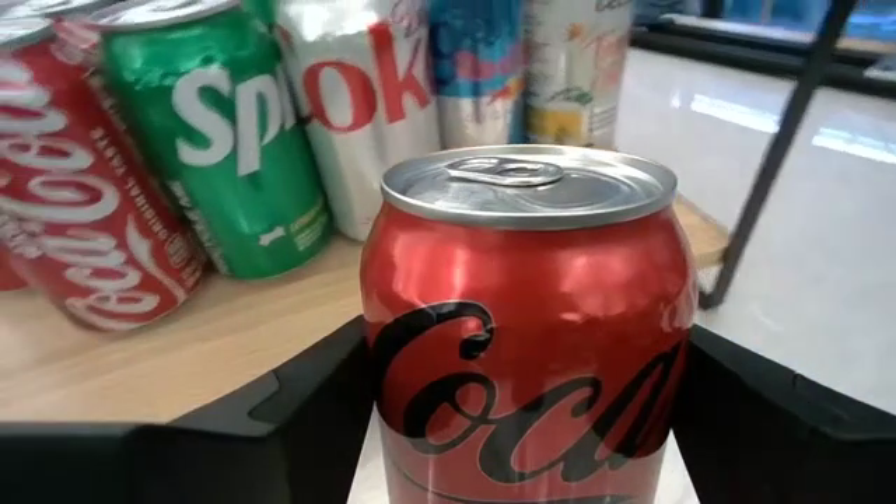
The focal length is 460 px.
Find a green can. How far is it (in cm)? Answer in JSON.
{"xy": [193, 74], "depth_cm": 16.1}
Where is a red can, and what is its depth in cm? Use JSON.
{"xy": [529, 287], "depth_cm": 6.4}
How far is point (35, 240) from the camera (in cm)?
16.6
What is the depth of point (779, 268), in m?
0.270
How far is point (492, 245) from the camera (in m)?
0.064
